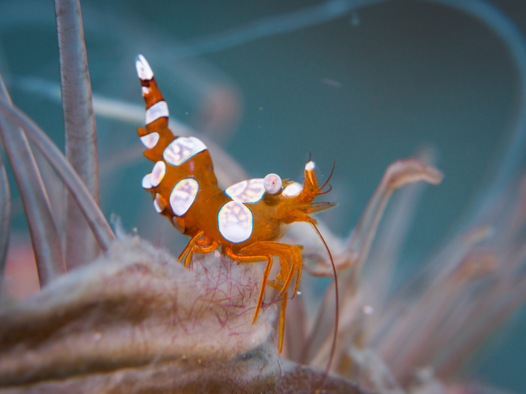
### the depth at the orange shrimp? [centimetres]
2.4 centimeters

